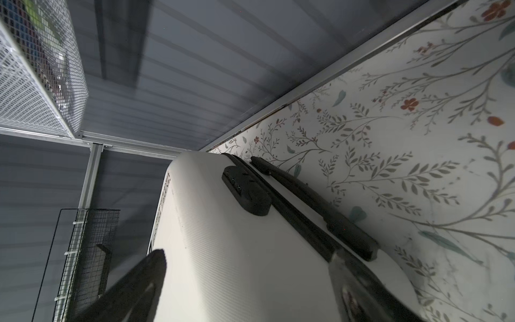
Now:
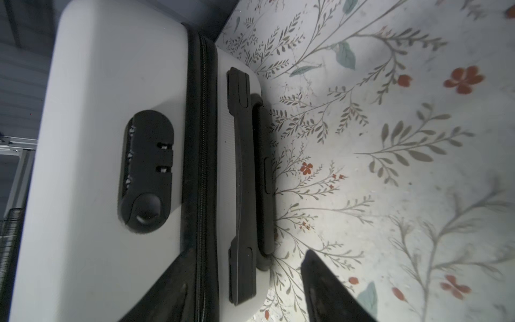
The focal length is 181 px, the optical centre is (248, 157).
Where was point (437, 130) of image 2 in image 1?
out of view
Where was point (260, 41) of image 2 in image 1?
[374, 149]
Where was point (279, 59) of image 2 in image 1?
[404, 197]
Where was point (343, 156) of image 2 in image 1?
out of view
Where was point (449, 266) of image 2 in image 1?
out of view
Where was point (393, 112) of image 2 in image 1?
out of view
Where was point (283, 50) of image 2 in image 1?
[414, 190]
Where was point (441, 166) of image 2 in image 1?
out of view
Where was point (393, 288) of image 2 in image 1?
out of view
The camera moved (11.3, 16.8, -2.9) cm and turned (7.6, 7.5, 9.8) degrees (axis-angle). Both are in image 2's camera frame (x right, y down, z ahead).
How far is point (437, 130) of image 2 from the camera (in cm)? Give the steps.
Match in image 1: out of view, so can't triangulate
Estimated depth ≈ 12.6 cm
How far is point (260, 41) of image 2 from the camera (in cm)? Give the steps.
Match in image 1: (374, 149)
Lens distortion: small, but non-square pixels can throw off triangulation
Estimated depth ≈ 28.5 cm
